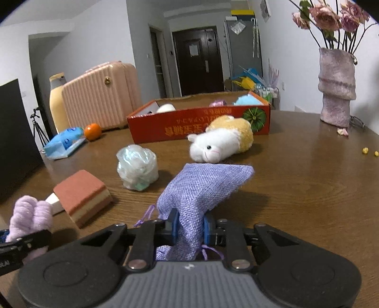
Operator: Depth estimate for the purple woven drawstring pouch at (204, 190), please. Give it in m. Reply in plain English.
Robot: The depth of the purple woven drawstring pouch at (204, 190) is 0.132 meters.
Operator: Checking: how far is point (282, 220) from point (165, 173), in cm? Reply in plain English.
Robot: The real-world distance between point (282, 220) and point (165, 173) is approximately 19.1 centimeters.
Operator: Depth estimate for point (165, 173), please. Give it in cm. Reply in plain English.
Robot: From the lens, point (165, 173) is about 28.8 centimeters away.
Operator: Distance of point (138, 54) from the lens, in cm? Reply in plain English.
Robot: From where the picture was taken, point (138, 54) is about 240.1 centimeters away.
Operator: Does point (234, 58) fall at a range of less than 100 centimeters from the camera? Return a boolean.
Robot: false
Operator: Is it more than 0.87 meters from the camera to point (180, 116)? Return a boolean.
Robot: false
